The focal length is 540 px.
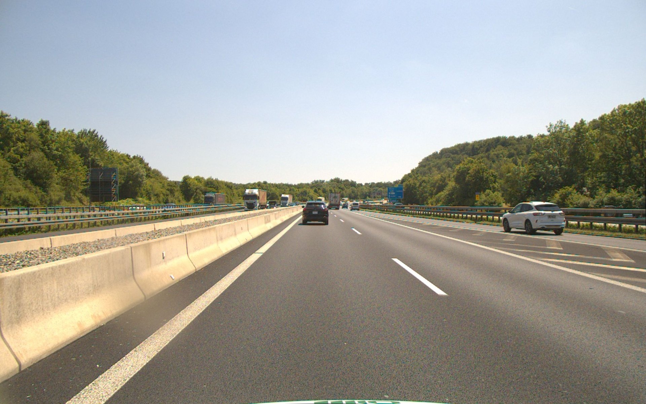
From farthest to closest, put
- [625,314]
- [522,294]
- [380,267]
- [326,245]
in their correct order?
[326,245]
[380,267]
[522,294]
[625,314]

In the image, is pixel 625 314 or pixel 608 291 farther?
pixel 608 291

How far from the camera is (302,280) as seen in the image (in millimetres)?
10517

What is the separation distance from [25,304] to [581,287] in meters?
9.10

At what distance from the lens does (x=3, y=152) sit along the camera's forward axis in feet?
250

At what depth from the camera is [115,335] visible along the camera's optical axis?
619 centimetres

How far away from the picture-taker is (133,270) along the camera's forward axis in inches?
325

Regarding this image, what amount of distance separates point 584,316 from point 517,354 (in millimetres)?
2626

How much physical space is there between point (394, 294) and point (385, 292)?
362 mm

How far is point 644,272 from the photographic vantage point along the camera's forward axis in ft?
40.3

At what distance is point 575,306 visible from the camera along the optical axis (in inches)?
323

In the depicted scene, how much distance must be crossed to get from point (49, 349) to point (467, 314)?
5114mm

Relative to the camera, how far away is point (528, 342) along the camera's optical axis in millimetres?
5933

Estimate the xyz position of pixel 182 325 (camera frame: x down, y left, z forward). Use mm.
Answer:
(1485, 1802, 6710)

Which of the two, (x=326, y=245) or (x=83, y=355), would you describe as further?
(x=326, y=245)

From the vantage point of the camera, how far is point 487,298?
8687mm

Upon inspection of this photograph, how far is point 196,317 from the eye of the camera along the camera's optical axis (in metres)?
7.17

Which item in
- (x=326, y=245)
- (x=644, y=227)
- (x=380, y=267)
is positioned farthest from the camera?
(x=644, y=227)

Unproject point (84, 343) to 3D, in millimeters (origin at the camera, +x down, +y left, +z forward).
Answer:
(1456, 2575, 5744)

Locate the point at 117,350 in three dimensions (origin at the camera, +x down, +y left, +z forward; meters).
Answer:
(1.46, 2.13, 5.49)

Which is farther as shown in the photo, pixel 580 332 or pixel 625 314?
pixel 625 314

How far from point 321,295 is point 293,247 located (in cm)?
939

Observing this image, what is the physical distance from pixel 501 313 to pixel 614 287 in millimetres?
3822
